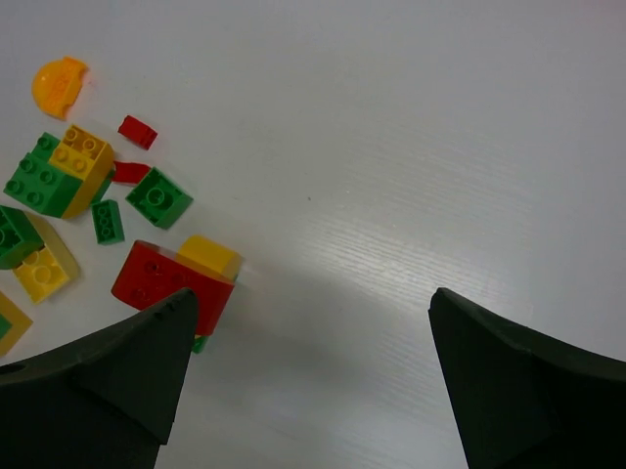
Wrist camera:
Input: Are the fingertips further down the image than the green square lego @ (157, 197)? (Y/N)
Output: Y.
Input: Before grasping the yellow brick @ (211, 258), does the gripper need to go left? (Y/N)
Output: Y
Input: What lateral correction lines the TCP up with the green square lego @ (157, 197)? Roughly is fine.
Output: I'd say 5 in to the left.
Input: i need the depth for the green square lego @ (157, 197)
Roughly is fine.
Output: It's 11 in away.
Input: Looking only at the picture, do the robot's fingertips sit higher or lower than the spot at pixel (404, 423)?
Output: In the picture, the robot's fingertips appear higher than the spot at pixel (404, 423).
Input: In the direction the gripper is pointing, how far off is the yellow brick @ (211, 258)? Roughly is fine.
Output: I'd say 3 in.
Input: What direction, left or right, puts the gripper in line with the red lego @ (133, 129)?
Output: Left, that's it.
